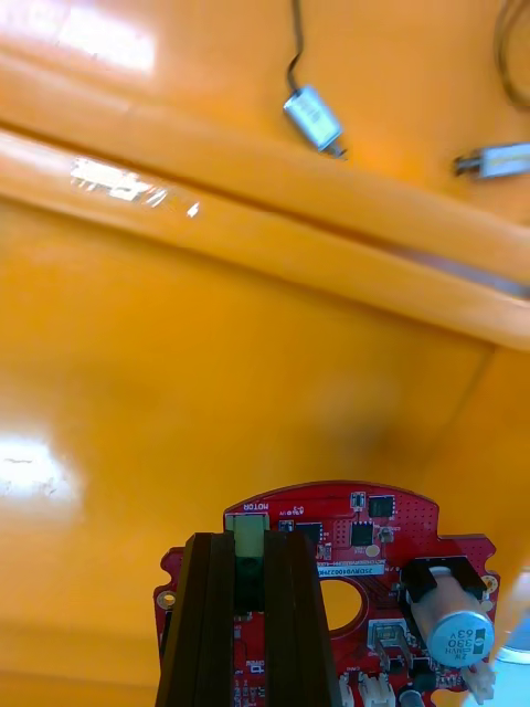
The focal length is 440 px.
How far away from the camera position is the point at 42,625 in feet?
0.78

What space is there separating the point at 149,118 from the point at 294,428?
150 millimetres

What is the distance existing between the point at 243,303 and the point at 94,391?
0.256 feet

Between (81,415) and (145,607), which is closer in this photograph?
(81,415)

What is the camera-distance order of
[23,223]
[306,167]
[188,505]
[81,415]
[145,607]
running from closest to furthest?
1. [306,167]
2. [23,223]
3. [81,415]
4. [188,505]
5. [145,607]

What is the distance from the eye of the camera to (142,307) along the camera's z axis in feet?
0.60

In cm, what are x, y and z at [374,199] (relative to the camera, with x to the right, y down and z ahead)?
(3.1, -3.7, 11.2)

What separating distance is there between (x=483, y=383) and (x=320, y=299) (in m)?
0.09

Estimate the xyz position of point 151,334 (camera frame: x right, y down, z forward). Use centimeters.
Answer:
(-4.4, -0.4, 18.7)

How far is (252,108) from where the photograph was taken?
0.525 feet

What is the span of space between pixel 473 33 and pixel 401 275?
0.11 meters

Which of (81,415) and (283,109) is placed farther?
(81,415)

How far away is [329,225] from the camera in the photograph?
0.375 feet

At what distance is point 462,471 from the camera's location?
20.4 cm

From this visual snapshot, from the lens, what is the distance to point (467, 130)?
0.17 metres

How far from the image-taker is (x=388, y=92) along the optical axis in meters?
0.16

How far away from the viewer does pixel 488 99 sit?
16.6 centimetres

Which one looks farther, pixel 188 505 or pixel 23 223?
pixel 188 505

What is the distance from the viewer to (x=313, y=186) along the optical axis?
11.0 centimetres

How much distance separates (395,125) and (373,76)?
19mm

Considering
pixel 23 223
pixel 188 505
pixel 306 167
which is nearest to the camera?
pixel 306 167

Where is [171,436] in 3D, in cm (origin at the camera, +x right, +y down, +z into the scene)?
(-3.9, 4.4, 20.5)

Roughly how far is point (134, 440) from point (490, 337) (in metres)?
0.16
